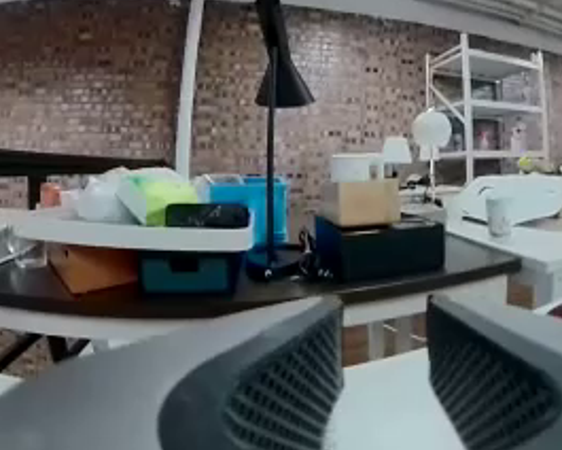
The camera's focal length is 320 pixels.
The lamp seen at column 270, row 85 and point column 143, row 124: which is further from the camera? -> Point column 143, row 124 is the farther one.
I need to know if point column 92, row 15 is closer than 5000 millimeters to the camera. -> yes
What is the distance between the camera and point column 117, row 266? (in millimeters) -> Close to 534 millimeters.
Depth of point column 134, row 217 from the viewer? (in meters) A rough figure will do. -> Around 0.58 meters.
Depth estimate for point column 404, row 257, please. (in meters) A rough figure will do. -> Depth: 0.54 meters.
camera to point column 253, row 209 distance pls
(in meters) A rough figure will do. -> The depth is 0.79 meters.
